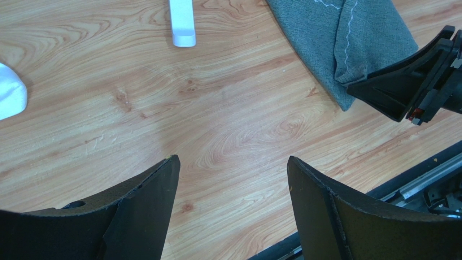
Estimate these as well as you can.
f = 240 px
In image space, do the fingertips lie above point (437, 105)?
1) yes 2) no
2

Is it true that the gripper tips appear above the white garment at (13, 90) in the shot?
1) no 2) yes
1

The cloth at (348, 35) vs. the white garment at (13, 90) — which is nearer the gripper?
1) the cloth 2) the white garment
2

